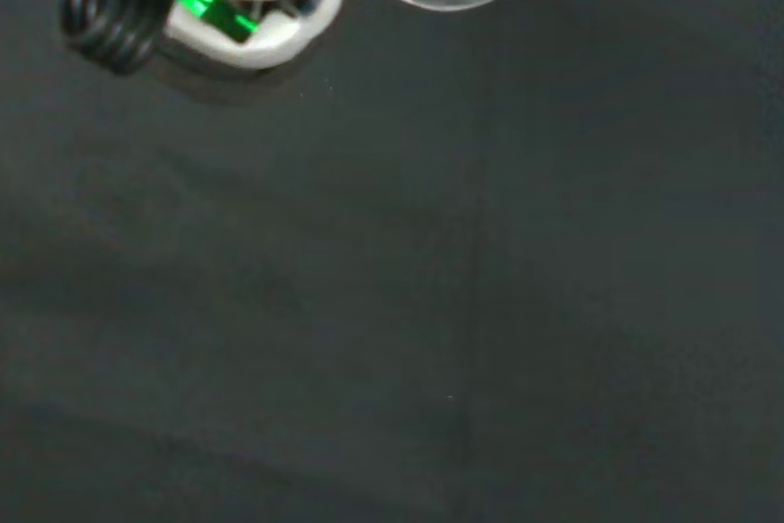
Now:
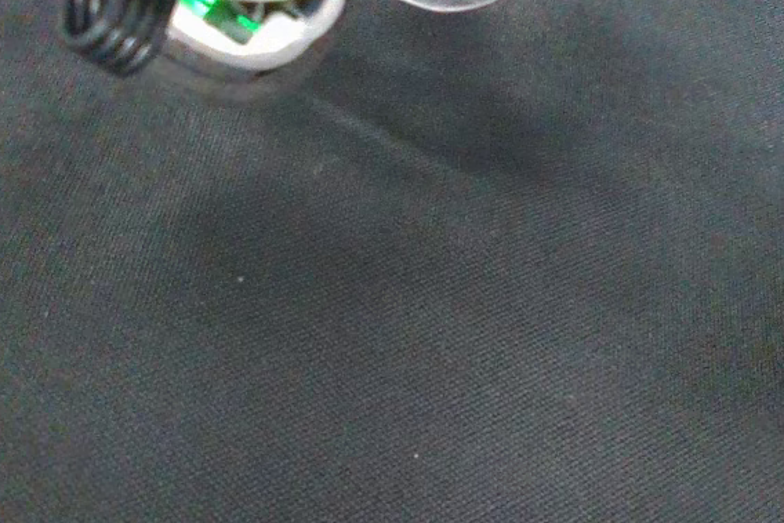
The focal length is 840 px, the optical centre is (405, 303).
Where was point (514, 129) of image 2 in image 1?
[316, 210]
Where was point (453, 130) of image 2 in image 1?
[292, 207]
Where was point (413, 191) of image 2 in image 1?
[274, 229]
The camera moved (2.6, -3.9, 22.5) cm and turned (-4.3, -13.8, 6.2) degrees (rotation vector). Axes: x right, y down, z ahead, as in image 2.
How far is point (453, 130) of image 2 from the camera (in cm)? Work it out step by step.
Match in image 1: (292, 207)
Lens distortion: small
Corrected for the turn = (292, 207) rotated by (4.3, 13.8, -6.2) degrees = (482, 145)
Parallax in x = 482 - 453 = 29 px
Pixels from centre = 482 - 405 = 77 px
Depth = (focal length × move right - pixels from centre × move ahead) / parallax = (840 × 2.6 - 77 × 22.5) / 29 = (2184 - 1732.5) / 29 = 451.5 / 29 = 15.6 cm
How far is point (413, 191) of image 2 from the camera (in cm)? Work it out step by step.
Match in image 1: (274, 229)
Lens distortion: small
Corrected for the turn = (274, 229) rotated by (4.3, 13.8, -6.2) degrees = (466, 169)
Parallax in x = 466 - 413 = 53 px
Pixels from centre = 466 - 405 = 61 px
Depth = (focal length × move right - pixels from centre × move ahead) / parallax = (840 × 2.6 - 61 × 22.5) / 53 = (2184 - 1372.5) / 53 = 811.5 / 53 = 15.3 cm
